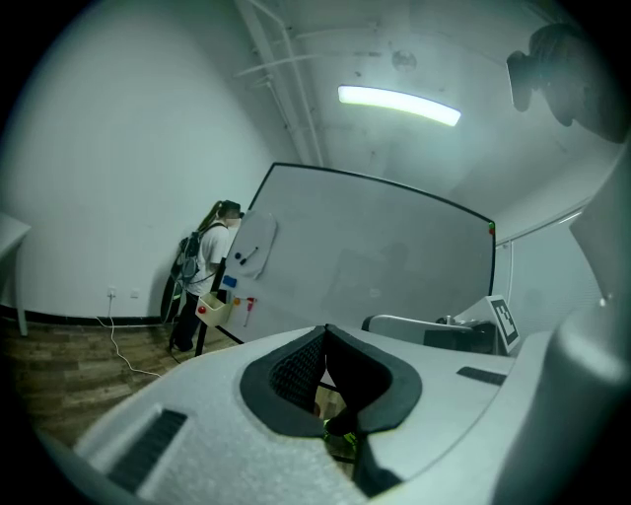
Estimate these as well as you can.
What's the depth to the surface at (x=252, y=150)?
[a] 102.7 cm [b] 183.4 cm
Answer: [b]
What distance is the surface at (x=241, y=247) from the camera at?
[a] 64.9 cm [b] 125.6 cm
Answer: [a]
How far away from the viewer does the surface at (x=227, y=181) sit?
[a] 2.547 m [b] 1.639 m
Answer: [b]
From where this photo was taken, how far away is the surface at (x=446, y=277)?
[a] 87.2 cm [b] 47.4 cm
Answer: [b]
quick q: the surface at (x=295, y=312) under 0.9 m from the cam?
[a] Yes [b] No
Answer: [a]
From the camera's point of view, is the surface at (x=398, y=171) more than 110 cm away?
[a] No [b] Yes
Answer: [b]
